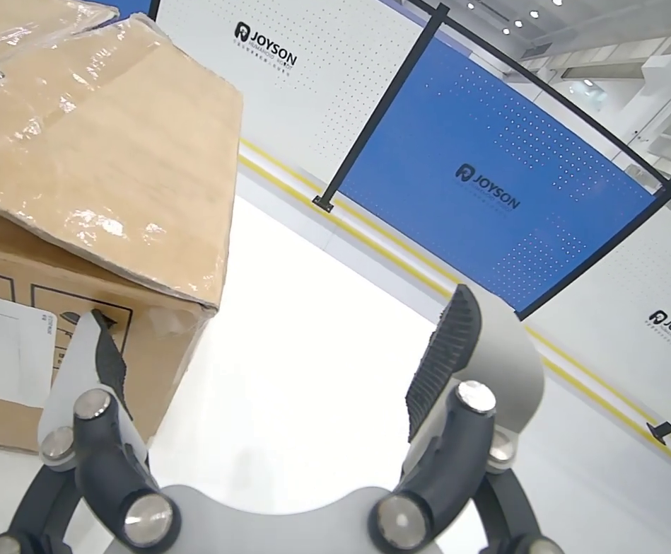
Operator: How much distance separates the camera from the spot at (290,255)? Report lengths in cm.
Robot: 47.2 centimeters
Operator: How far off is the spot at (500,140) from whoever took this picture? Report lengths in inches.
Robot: 75.3 inches
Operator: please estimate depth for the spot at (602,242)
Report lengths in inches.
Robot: 79.7 inches
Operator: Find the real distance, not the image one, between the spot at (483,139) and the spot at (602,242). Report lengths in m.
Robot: 0.869 meters
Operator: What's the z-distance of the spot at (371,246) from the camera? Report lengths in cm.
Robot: 216.2 centimeters
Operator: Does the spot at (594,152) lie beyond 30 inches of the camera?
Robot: yes
